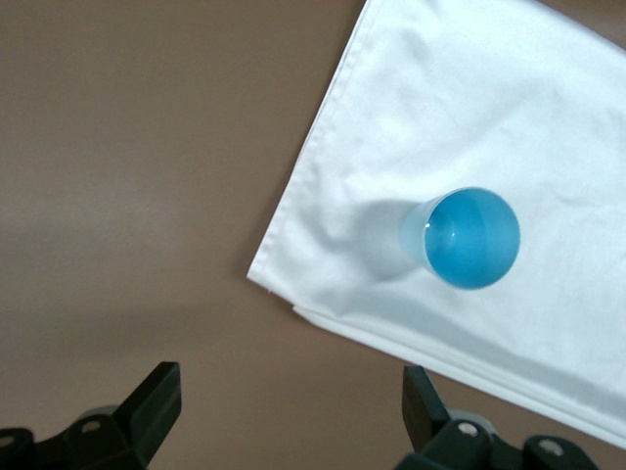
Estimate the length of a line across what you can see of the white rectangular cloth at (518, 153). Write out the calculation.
Real span ≈ 35.3 cm
Endpoints: (433, 369), (571, 21)
Apparent span = √((571 − 433)² + (369 − 21)²) = 374 px
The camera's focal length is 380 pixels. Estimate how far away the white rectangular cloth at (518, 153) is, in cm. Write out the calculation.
Distance = focal length × real span ÷ apparent span = 380 × 35.3 ÷ 374 = 35.9 cm
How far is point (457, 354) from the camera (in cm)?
35.6
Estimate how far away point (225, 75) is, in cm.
33.4
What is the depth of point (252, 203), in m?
0.343
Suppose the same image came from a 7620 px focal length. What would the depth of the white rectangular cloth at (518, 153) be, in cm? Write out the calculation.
Distance = focal length × real span ÷ apparent span = 7620 × 35.3 ÷ 374 = 719.2 cm
